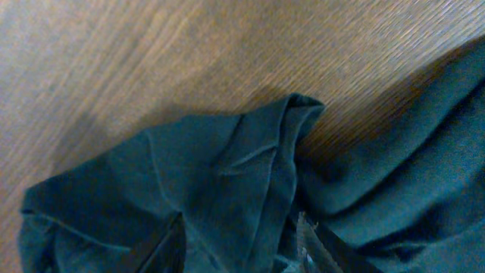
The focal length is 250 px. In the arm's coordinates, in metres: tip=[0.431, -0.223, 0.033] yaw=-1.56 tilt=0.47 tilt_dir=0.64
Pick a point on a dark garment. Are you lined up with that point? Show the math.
Dark garment: pixel (209, 167)
Where the gripper would land: (247, 213)
Error right in the image ≈ -0.021 m
Error up in the image ≈ 0.016 m
Image right, in the arm's axes = (cos(yaw), sin(yaw)) = (cos(-1.56), sin(-1.56)) = (0.011, -1.000)
Image up, in the arm's axes = (-sin(yaw), cos(yaw)) = (1.000, 0.011)
Move = error right * image right + error up * image up = -0.021 * (0.011, -1.000) + 0.016 * (1.000, 0.011) = (0.016, 0.021) m
Target = tip + move = (0.431, -0.223) + (0.016, 0.021) = (0.447, -0.202) m
Distance to move = sqrt(0.016^2 + 0.021^2) = 0.026 m
Lined up (within 0.02 m)? 0.026 >= 0.02, so no
